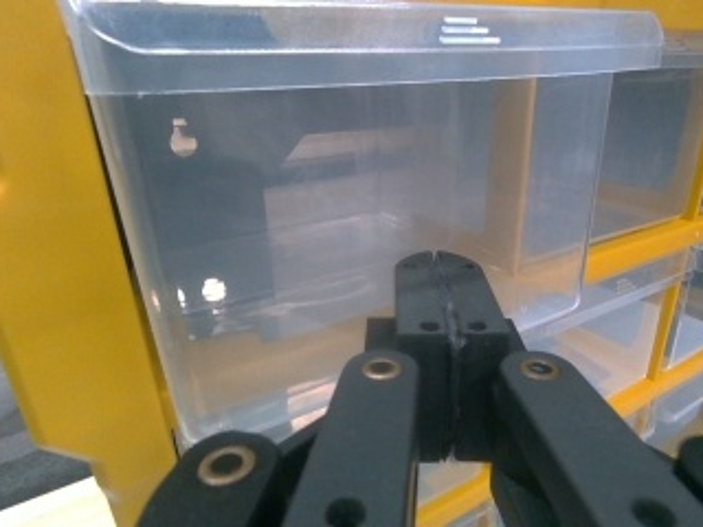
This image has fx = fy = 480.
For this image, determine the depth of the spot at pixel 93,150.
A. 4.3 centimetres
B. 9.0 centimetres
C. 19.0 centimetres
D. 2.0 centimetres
B
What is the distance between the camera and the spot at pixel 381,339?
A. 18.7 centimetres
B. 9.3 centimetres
B
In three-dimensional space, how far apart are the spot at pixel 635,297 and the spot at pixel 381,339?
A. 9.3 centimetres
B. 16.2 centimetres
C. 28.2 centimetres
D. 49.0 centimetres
B
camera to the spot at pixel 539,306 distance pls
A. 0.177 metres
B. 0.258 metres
A
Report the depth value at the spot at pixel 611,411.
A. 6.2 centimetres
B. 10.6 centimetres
A
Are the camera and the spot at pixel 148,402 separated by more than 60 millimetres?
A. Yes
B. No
A
